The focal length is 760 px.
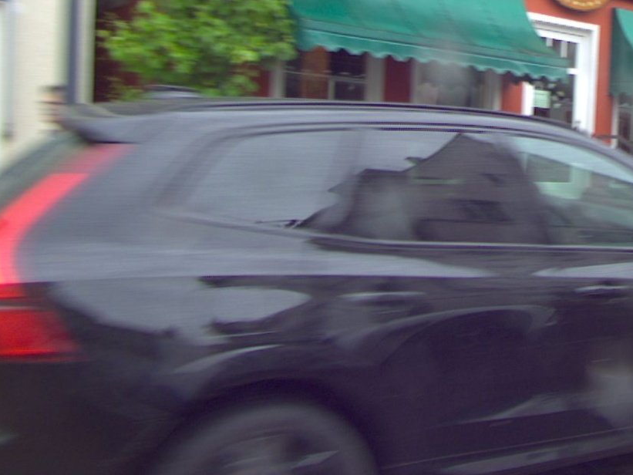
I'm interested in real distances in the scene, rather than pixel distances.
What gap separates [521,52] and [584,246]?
692cm

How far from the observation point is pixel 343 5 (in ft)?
23.9

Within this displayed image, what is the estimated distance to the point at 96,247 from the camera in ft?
7.32

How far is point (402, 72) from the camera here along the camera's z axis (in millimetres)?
8276

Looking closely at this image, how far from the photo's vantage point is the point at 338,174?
2596 mm

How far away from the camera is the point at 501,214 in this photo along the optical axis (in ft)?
9.11

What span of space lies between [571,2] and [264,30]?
170 inches

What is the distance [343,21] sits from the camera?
6.83m

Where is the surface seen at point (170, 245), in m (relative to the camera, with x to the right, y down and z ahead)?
(-0.42, 0.02, 2.40)

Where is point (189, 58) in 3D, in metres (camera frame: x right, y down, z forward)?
(-1.11, -1.54, 7.05)

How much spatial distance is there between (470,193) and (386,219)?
18.9 inches

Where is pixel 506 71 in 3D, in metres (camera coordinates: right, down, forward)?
(2.29, -1.93, 8.91)

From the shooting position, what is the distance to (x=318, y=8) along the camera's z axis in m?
7.05

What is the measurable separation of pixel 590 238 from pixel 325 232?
3.65 feet

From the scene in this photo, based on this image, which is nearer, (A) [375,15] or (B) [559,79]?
(A) [375,15]

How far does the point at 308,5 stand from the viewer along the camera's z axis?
705cm

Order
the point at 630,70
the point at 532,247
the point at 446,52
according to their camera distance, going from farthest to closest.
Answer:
1. the point at 630,70
2. the point at 446,52
3. the point at 532,247

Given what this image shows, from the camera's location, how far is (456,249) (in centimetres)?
265

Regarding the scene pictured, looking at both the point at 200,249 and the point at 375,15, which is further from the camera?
the point at 375,15

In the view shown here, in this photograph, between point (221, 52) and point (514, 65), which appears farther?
point (514, 65)

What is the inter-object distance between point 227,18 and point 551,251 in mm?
4870

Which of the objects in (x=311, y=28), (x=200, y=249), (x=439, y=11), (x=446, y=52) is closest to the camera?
(x=200, y=249)

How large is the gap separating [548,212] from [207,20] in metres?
4.94
